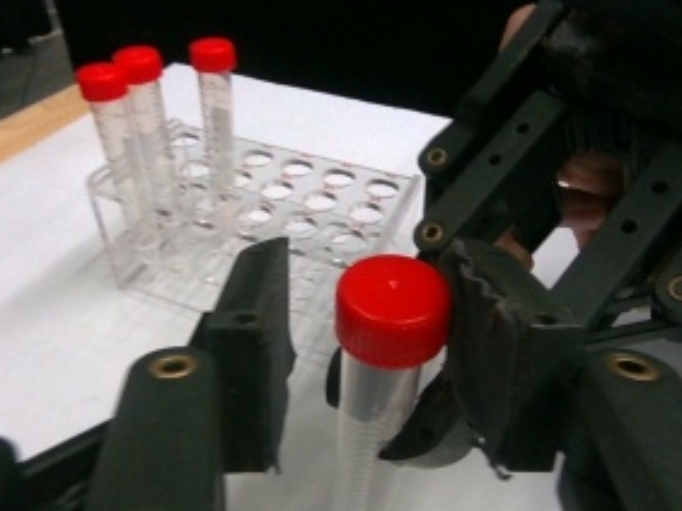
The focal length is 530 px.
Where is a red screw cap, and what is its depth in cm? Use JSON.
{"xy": [97, 76], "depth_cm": 22.9}
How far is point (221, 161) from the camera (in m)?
0.29
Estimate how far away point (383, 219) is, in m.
0.25
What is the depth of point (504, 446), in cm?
7.3
